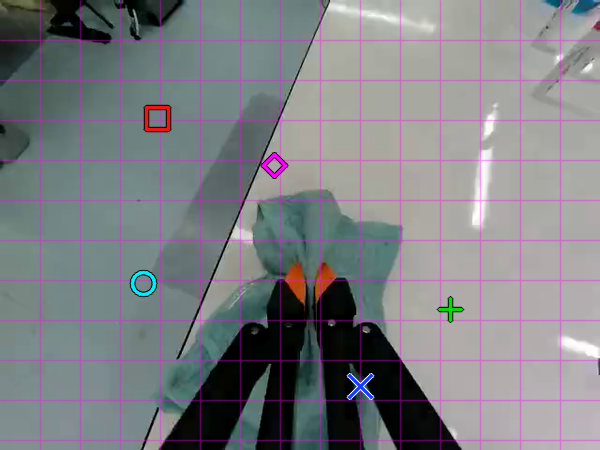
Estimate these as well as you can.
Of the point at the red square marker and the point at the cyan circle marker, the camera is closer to the point at the cyan circle marker.
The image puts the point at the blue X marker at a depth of 166mm.
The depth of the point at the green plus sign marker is 216mm.
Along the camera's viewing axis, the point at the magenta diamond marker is 271mm out.
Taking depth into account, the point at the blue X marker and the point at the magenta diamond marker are 237mm apart.
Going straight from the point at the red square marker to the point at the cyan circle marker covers 960mm.
